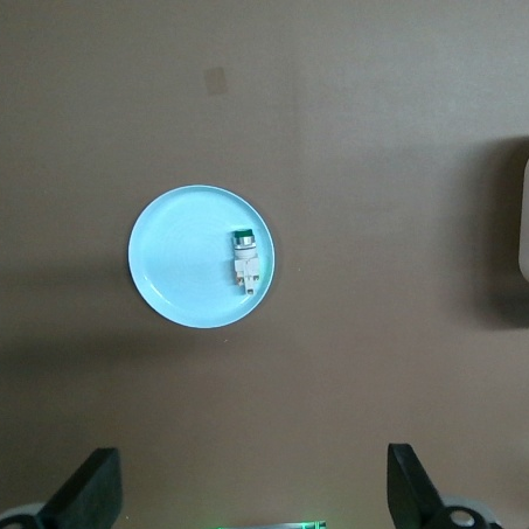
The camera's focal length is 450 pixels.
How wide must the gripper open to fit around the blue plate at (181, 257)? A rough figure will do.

18 cm

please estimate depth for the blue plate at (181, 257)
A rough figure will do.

59 cm

